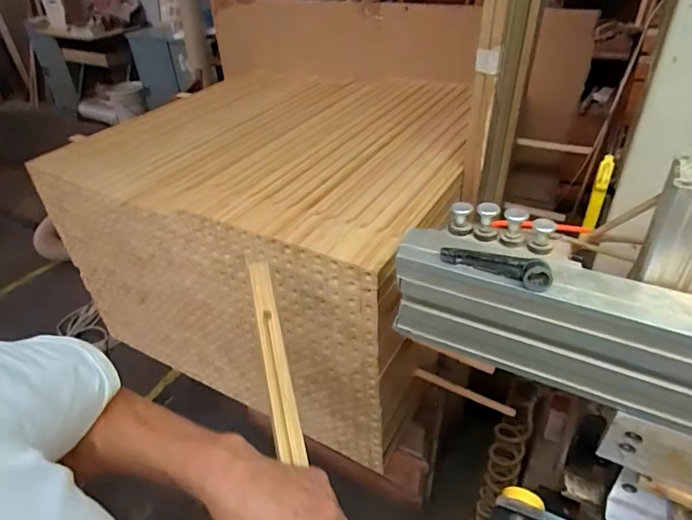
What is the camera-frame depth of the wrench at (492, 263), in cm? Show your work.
Edge pixels: (441, 248), (551, 285)
Real size parallel to the image plane ≈ 9.7 cm
Size in the image = √((551 − 441)² + (285 − 248)²) = 116 px
Focal length ≈ 470 px
Distance from the camera = focal length × real size ÷ size in the image = 470 × 9.7 ÷ 116 = 39.3 cm
